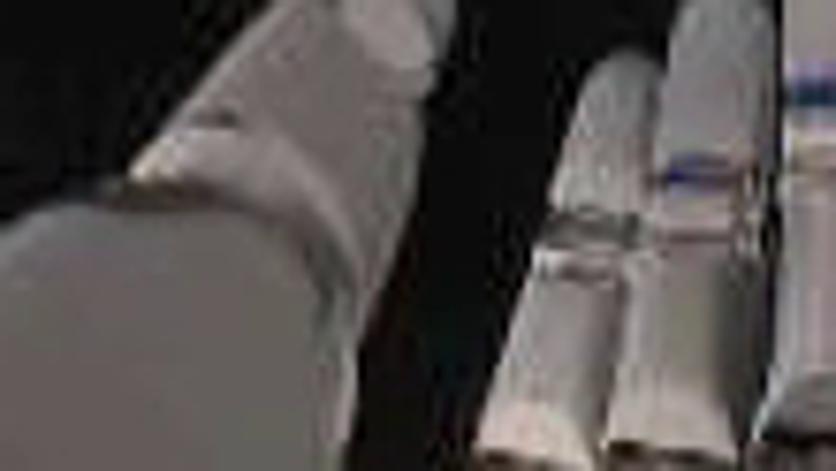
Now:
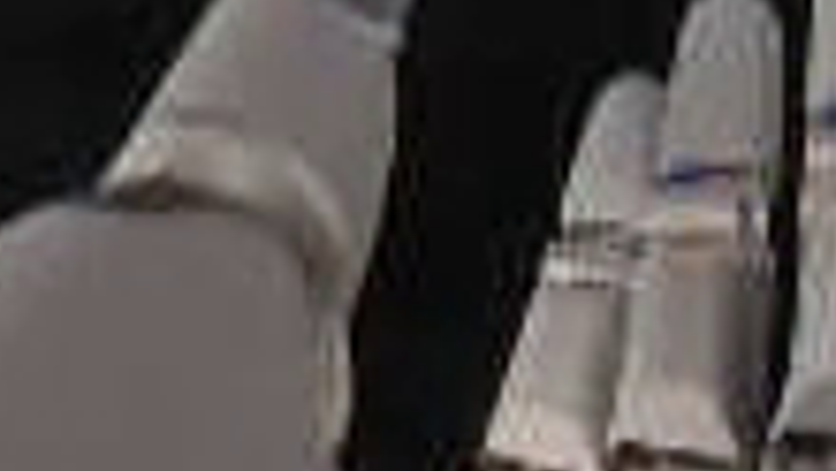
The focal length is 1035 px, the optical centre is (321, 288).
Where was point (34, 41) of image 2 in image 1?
out of view
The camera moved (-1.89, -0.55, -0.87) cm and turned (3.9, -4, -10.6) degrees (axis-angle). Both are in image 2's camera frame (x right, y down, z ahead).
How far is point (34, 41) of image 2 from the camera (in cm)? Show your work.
Match in image 1: out of view, so can't triangulate
Depth by eye ≈ 97.8 cm
